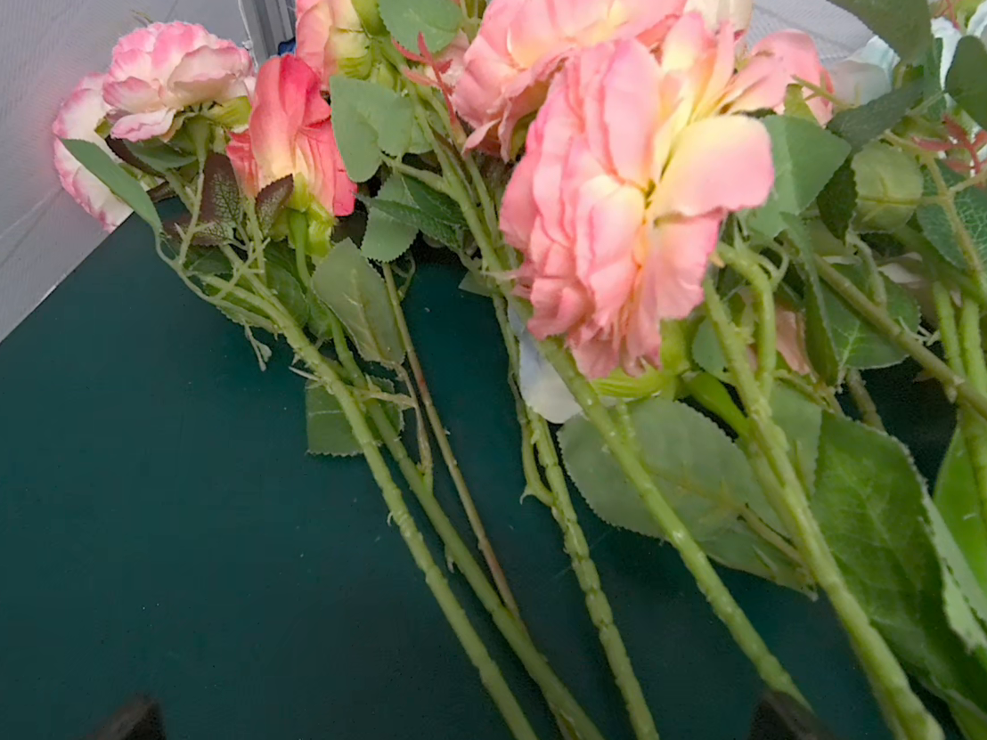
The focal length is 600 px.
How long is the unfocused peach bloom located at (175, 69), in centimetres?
5.6

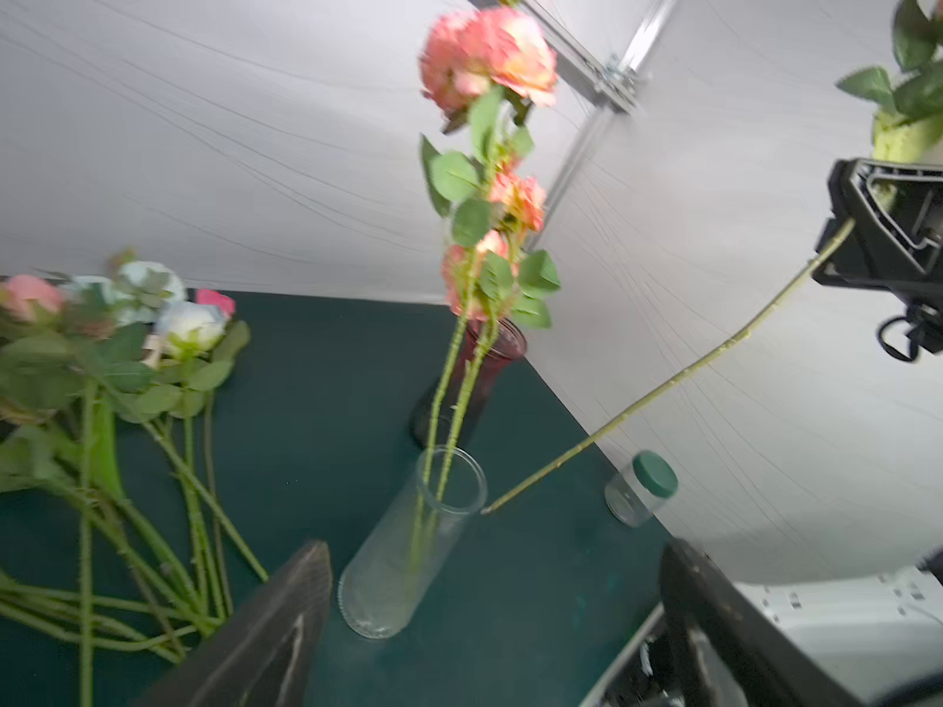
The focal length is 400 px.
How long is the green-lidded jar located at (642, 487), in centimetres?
12.7

